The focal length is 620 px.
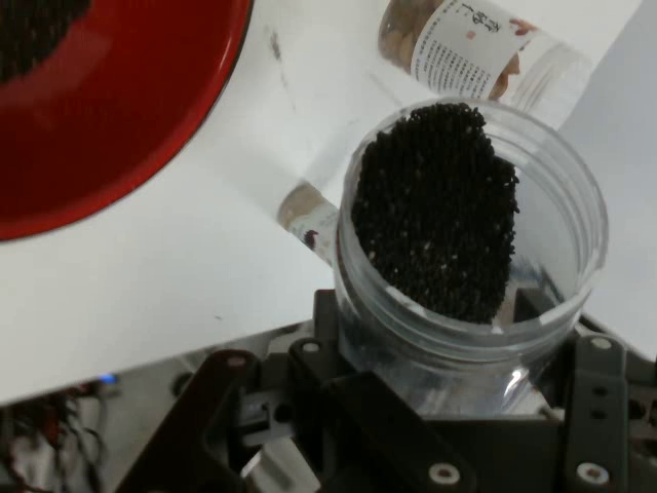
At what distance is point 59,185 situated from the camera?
0.233 m

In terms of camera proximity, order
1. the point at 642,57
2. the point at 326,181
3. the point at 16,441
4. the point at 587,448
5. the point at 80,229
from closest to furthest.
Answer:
the point at 587,448 → the point at 80,229 → the point at 326,181 → the point at 16,441 → the point at 642,57

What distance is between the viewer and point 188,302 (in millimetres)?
439

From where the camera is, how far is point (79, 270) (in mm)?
343

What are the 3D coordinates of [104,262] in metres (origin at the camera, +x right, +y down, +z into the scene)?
(-0.127, 0.009, 0.353)

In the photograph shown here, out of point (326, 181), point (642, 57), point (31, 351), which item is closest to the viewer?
point (31, 351)

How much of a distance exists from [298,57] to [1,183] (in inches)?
7.66

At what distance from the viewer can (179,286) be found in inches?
16.51

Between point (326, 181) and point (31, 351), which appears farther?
point (326, 181)

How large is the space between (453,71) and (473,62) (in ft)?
0.047

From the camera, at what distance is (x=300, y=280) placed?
0.548m

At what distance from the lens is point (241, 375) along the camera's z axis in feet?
0.435

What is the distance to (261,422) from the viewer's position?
0.138 metres

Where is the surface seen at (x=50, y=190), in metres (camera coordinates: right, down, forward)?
(-0.102, -0.020, 0.230)

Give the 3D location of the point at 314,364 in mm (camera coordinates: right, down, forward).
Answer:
(-3, 26, 136)

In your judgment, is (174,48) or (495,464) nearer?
(495,464)

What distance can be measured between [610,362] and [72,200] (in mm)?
188

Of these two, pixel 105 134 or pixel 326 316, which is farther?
pixel 105 134

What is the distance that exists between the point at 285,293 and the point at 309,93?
20.2 cm

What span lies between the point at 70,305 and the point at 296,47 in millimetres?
195

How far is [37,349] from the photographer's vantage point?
1.167 ft

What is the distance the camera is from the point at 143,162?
0.804 ft

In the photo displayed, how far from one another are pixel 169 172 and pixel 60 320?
0.347 feet
